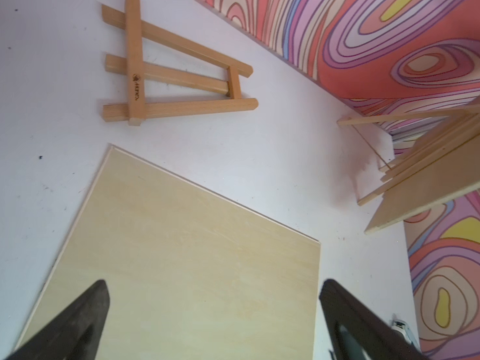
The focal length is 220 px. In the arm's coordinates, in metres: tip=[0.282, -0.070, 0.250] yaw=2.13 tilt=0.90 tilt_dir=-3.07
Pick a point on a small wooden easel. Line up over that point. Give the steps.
Small wooden easel: pixel (136, 111)
Going straight down, the gripper lands at: (125, 259)
Offset right in the image: about -0.012 m (measured in the arm's xy plane; from this camera angle, the point appears right of the landing spot)
Offset up in the image: about 0.177 m
Image right, in the arm's axes = (cos(yaw), sin(yaw)) = (cos(2.13), sin(2.13)) = (-0.531, 0.848)
Image up, in the arm's axes = (-sin(yaw), cos(yaw)) = (-0.848, -0.531)
Move = offset right * image right + offset up * image up = -0.012 * (-0.531, 0.848) + 0.177 * (-0.848, -0.531) = (-0.144, -0.104) m
Goal = tip + move = (0.282, -0.070) + (-0.144, -0.104) = (0.138, -0.174) m
Distance to move = sqrt((-0.144)^2 + (-0.104)^2) = 0.178 m
Lined up before the move (within 0.02 m)? 0.178 >= 0.02, so no
